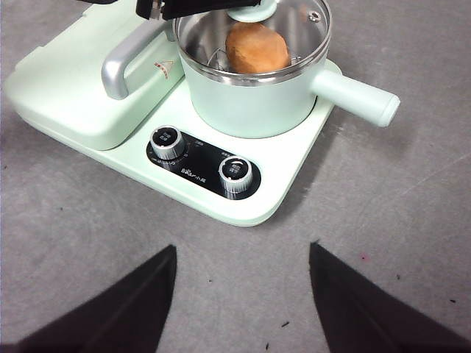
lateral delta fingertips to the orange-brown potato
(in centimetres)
right 1.4
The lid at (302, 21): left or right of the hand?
right
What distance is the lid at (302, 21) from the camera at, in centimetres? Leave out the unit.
35.0
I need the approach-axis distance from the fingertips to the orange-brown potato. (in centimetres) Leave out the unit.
24.7
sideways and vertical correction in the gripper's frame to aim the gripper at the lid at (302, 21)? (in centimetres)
right 6.3; up 9.6
